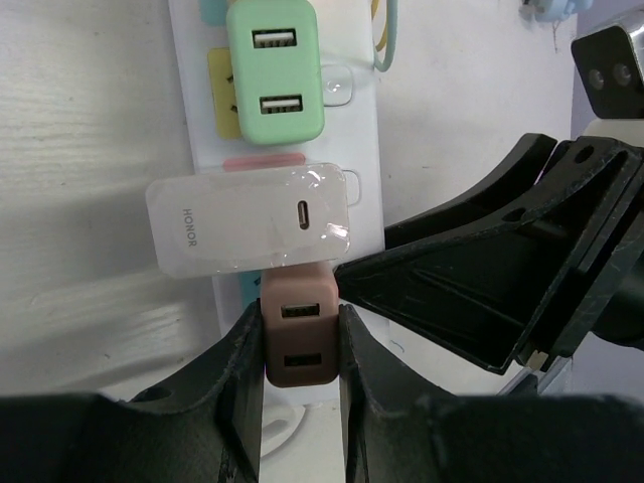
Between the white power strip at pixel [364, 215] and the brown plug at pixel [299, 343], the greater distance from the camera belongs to the white power strip.
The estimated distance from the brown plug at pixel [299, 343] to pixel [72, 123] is 118 mm.
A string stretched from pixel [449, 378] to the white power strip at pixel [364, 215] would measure 272 mm.
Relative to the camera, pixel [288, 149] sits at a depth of 155 mm.
